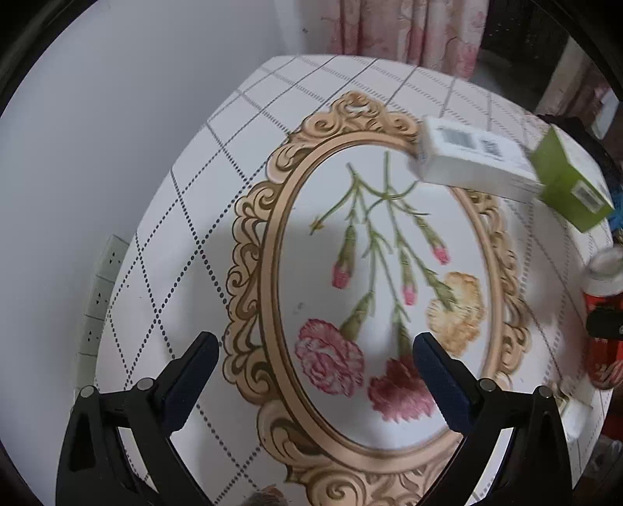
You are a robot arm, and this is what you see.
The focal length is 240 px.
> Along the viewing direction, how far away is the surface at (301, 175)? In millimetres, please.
161 mm
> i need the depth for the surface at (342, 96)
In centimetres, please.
19.5 cm
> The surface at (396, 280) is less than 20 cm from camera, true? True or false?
true
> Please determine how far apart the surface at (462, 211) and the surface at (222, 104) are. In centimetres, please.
26.8 cm
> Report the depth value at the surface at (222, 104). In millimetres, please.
217 mm
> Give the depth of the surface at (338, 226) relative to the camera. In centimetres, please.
14.4 cm
